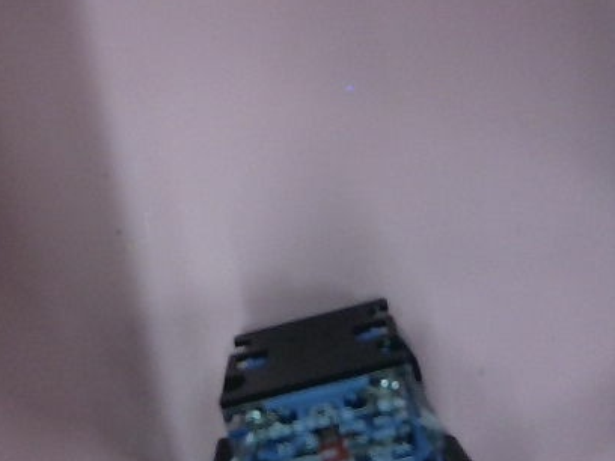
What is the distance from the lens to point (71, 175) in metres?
0.134

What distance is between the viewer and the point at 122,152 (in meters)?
0.133

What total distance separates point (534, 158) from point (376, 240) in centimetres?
3.3

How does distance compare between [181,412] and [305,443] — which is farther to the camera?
[181,412]

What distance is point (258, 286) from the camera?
14.1 centimetres

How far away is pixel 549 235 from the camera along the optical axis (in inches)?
5.34

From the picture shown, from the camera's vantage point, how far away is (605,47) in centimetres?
12.4

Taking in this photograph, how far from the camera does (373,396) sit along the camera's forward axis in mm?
113

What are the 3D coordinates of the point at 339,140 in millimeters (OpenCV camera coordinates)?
(6, -17, 131)

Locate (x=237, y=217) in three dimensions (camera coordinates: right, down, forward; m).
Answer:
(-0.014, -0.003, 0.137)

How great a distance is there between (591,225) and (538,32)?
0.038 meters

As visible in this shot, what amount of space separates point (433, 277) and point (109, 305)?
0.216 feet

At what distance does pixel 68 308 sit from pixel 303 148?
0.193ft

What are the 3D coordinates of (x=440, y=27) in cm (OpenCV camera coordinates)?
(2.3, -3.6, 12.4)

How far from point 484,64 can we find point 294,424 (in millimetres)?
71

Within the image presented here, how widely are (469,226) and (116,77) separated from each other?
0.072m

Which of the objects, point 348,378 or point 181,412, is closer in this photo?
point 348,378

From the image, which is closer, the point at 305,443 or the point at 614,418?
the point at 305,443

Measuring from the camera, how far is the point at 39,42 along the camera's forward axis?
126 millimetres

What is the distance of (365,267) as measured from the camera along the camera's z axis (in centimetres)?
13.9

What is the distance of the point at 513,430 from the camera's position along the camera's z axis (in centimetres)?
14.9
